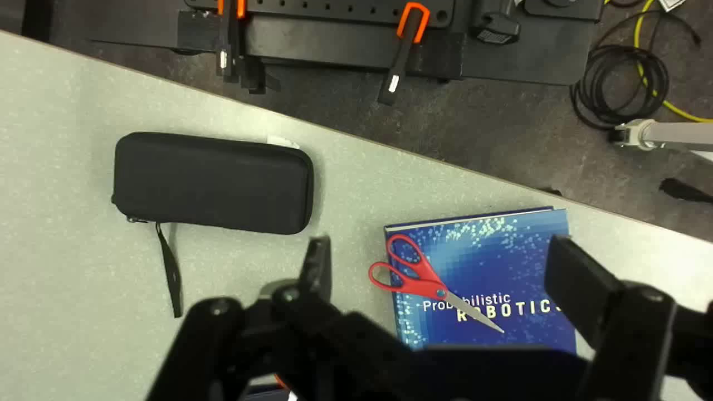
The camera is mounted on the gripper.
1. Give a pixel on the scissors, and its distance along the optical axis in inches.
<425, 285>, 19 inches
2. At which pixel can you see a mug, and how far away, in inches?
No mug in view, so I can't say.
